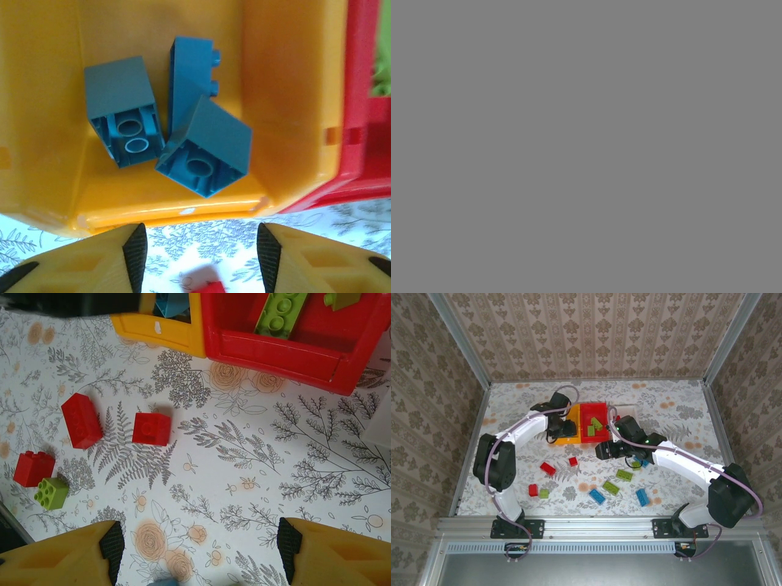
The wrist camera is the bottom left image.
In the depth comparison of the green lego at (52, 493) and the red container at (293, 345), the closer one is the red container.
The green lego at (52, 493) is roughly four centimetres across.
